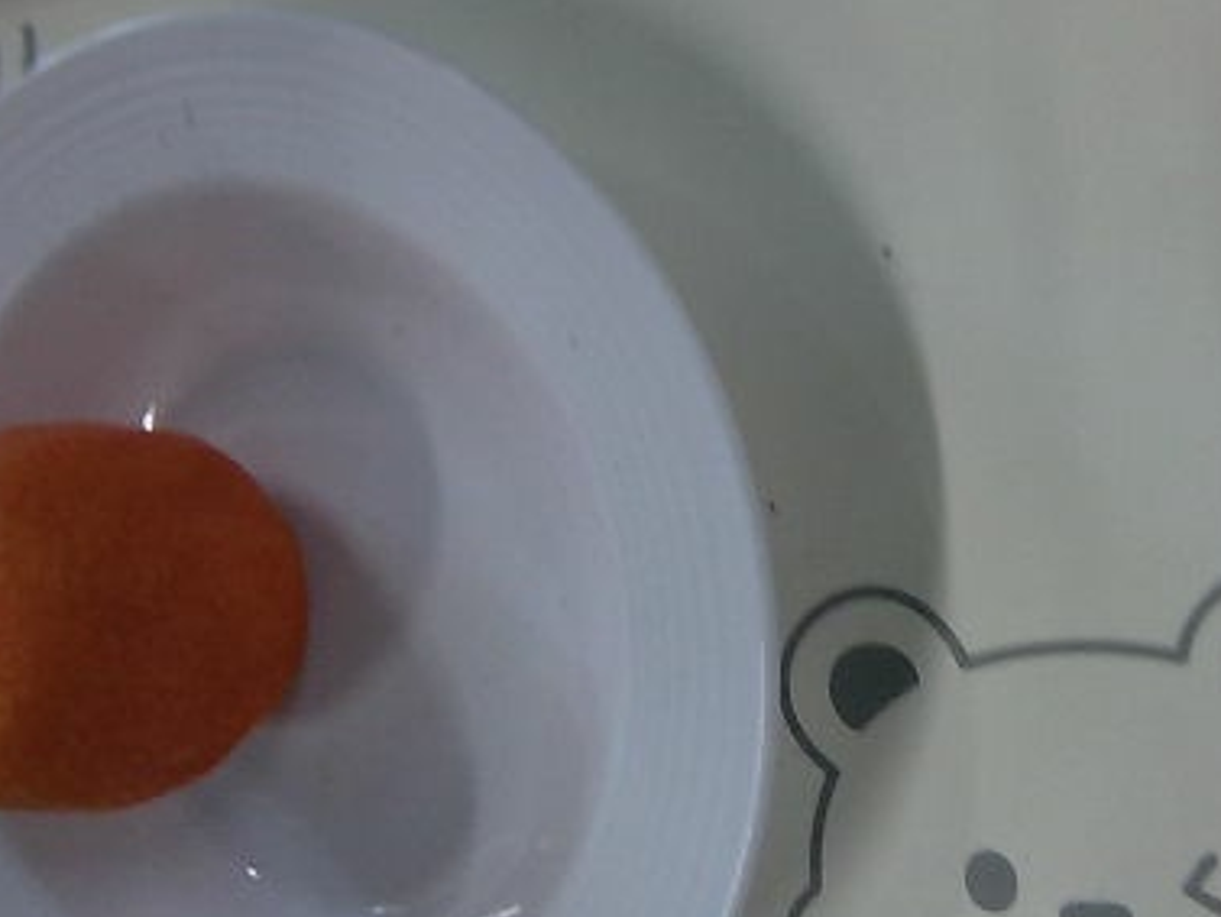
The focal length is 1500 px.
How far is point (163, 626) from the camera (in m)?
0.256
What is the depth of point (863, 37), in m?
0.245
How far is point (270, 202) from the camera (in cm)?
26.0
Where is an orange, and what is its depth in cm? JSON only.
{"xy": [76, 597], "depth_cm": 24.5}
